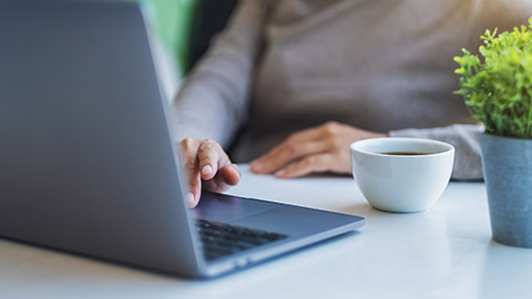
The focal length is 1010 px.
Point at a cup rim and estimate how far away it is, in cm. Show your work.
Location: (410, 140)
Opposite edges: (349, 145), (453, 147)
Span in pixels = √((453 − 349)² + (147 − 145)²) = 104 px
Physical span ≈ 10.8 cm
Distance from the camera = focal length × physical span ÷ span in pixels = 1010 × 10.8 ÷ 104 = 104.9 cm
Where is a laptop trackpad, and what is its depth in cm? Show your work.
Location: (228, 207)
Opposite edges: (192, 209), (279, 205)
Span in pixels = √((279 − 192)² + (209 − 205)²) = 87 px
Physical span ≈ 8.5 cm
Distance from the camera = focal length × physical span ÷ span in pixels = 1010 × 8.5 ÷ 87 = 98.7 cm
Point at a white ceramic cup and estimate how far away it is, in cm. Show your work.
Location: (401, 172)
Opposite edges: (353, 171), (450, 173)
Span in pixels = √((450 − 353)² + (173 − 171)²) = 97 px
Physical span ≈ 9.7 cm
Distance from the camera = focal length × physical span ÷ span in pixels = 1010 × 9.7 ÷ 97 = 101.0 cm
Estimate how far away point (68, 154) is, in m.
0.81
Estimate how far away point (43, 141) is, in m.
0.82
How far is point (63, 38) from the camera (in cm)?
76.4
